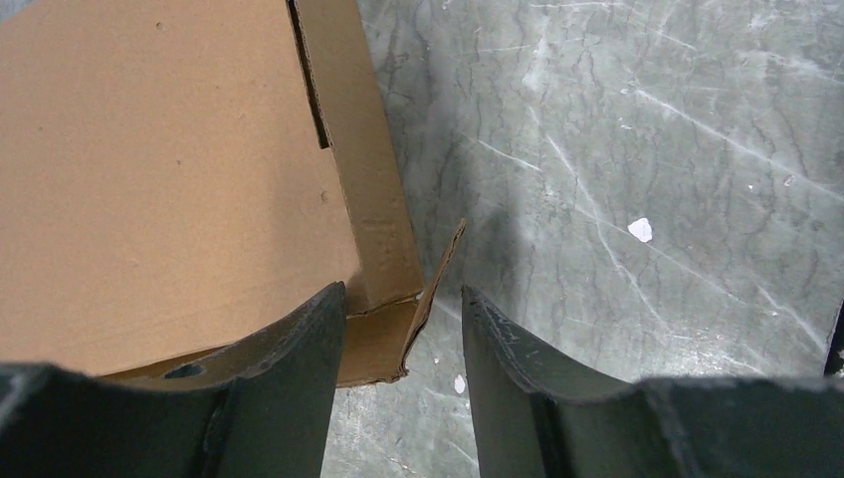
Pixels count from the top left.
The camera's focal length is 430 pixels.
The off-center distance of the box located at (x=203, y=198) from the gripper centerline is 82 mm left.
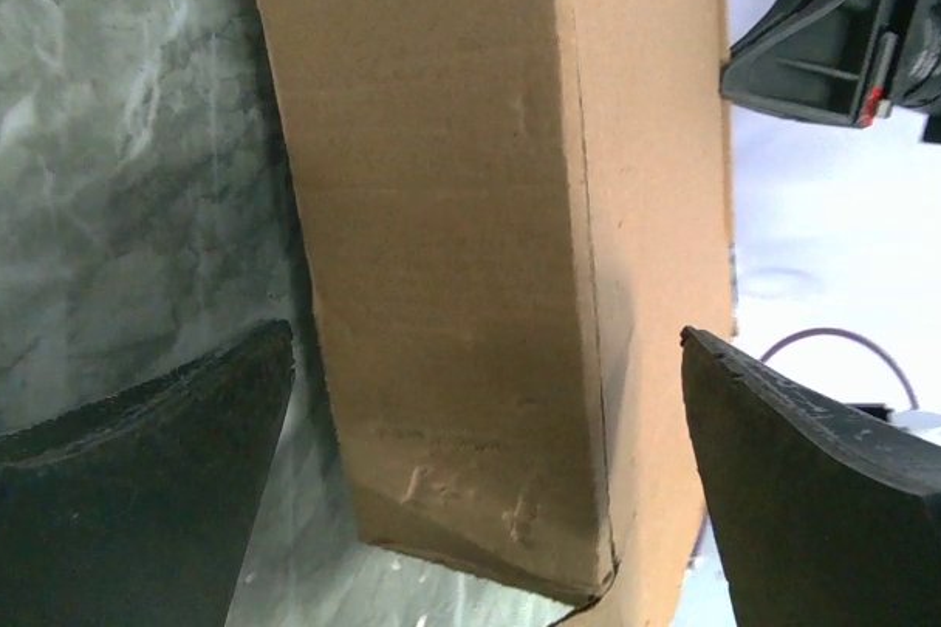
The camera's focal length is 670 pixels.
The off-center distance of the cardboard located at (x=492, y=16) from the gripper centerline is 3 mm right.
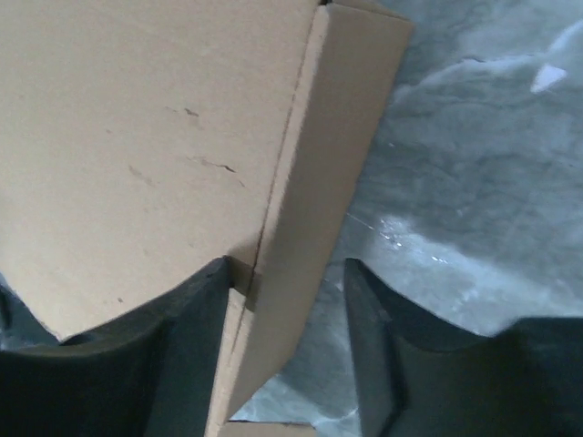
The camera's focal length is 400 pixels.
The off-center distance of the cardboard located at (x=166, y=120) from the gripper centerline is 44 mm left.
